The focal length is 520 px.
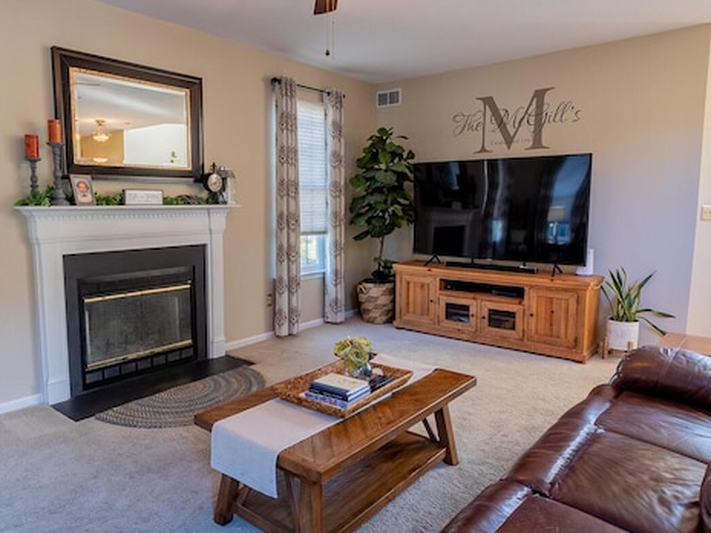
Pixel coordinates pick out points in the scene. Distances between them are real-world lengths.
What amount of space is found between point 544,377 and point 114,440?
3026 mm

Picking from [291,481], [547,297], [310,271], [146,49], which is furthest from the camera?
[310,271]

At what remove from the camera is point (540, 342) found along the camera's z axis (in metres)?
4.59

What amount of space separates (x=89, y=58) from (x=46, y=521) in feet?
9.26

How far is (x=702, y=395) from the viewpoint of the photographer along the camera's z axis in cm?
228

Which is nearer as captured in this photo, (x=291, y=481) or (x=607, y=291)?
(x=291, y=481)

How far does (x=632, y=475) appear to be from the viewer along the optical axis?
1678 mm

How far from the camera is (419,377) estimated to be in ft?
8.43

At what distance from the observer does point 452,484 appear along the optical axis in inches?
97.3

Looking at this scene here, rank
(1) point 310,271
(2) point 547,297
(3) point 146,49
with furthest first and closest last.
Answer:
(1) point 310,271 → (2) point 547,297 → (3) point 146,49

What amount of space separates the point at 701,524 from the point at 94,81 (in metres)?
3.87

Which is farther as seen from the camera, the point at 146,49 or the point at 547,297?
the point at 547,297

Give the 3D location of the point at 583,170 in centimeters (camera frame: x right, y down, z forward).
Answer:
(191, -81, 452)

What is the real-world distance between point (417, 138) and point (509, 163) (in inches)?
47.7

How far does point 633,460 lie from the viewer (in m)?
1.78

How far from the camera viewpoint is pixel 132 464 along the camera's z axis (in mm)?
2540

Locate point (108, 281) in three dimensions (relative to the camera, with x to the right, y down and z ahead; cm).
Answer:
(-175, 10, 354)

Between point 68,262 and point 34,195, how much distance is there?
480mm

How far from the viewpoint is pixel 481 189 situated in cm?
501

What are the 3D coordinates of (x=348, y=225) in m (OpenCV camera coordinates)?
(-0.09, -0.46, 5.83)

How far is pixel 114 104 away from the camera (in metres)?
3.54

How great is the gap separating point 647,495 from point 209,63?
404cm

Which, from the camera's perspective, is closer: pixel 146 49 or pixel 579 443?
pixel 579 443
